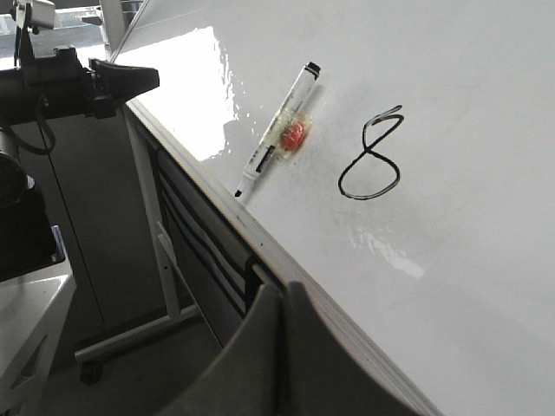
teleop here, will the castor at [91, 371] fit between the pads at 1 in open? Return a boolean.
false
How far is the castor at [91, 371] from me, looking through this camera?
131.6 cm
